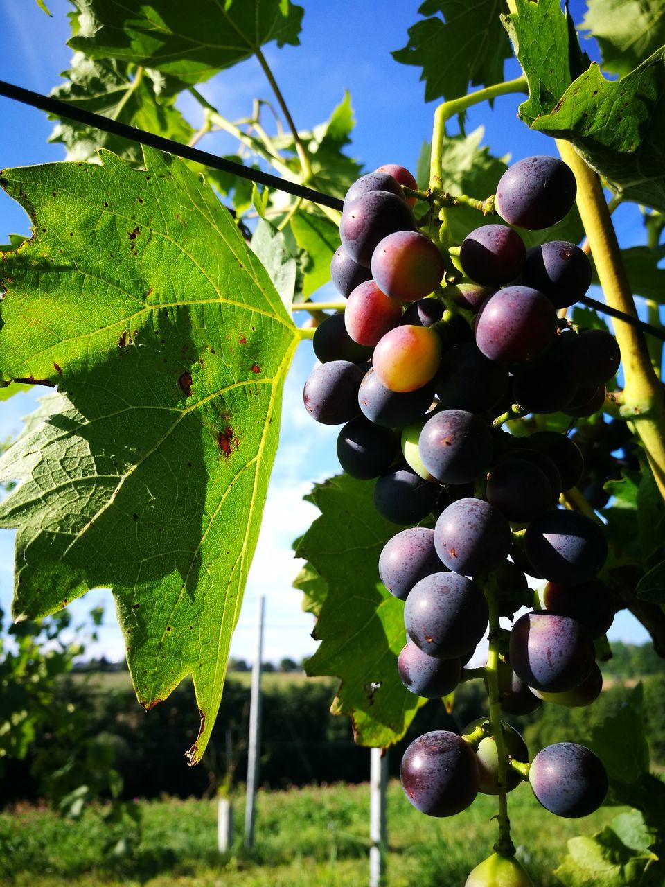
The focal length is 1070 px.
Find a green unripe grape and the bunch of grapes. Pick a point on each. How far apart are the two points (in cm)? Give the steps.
Green unripe grape: pixel (407, 357), depth: about 23.4 cm
Bunch of grapes: pixel (474, 471), depth: about 23.2 cm
Offset across the image: about 2.9 cm
Depth offset = 23.4 - 23.2 = 0.2 cm
Distance = sqrt(offset across the image^2 + depth offset^2) = sqrt(2.9^2 + 0.2^2) = 2.9 cm
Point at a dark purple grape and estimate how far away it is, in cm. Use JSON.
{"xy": [440, 773], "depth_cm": 21.6}
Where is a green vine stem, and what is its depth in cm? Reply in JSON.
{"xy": [494, 721], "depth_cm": 22.5}
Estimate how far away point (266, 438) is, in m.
0.287
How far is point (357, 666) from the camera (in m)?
0.309
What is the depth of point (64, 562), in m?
0.249
